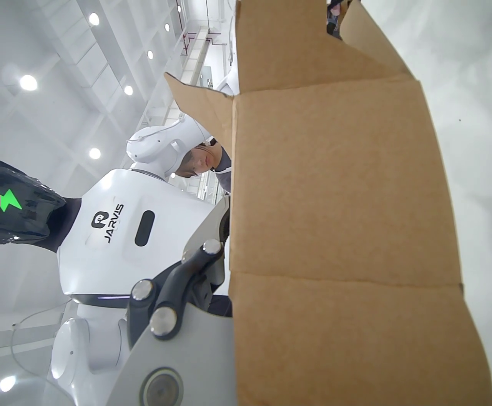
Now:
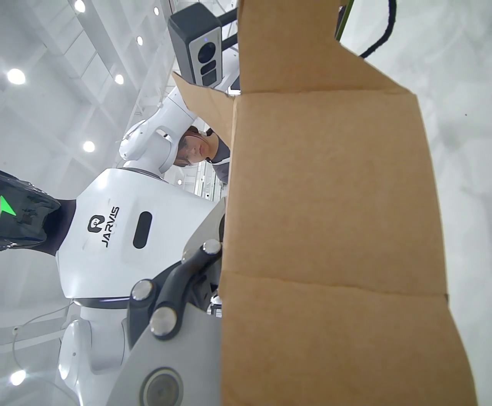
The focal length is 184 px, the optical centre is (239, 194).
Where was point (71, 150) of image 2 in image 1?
[77, 157]
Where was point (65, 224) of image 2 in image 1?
[69, 221]
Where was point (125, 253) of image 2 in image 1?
[126, 250]
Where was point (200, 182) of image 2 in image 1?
[202, 192]
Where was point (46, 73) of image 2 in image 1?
[58, 81]
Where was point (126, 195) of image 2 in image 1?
[130, 194]
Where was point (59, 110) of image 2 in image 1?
[68, 117]
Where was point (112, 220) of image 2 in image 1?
[116, 216]
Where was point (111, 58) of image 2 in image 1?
[122, 70]
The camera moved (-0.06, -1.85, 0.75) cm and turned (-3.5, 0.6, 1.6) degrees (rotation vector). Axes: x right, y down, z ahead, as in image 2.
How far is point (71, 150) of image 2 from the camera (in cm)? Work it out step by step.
Same point in image 1: (77, 157)
Lens distortion: too large to triangulate
Depth: about 376.5 cm
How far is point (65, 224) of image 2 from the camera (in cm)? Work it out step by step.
Same point in image 1: (69, 221)
Lens distortion: too large to triangulate
Depth: about 35.2 cm
